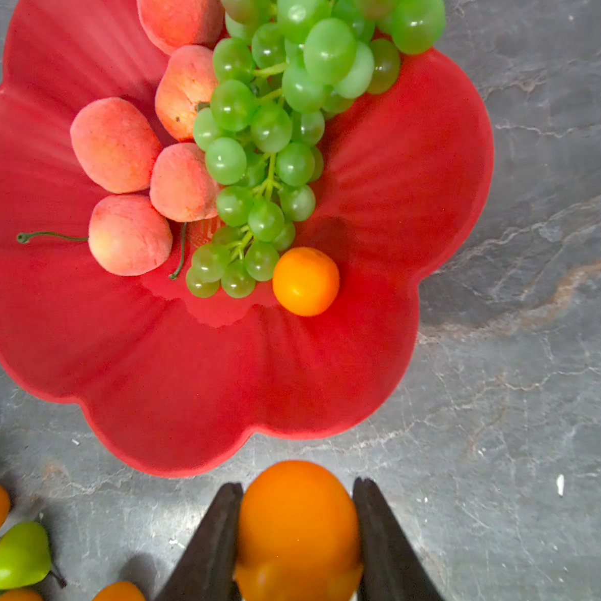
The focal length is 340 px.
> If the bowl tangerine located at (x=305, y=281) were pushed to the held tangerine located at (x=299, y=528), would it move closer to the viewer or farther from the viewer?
Closer.
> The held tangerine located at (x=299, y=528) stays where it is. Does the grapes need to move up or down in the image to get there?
Down.
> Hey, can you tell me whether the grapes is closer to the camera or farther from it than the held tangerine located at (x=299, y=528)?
Farther.
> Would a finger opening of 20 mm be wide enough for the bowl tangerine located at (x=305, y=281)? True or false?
False.
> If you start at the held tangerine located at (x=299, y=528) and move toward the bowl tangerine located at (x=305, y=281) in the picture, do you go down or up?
Up.
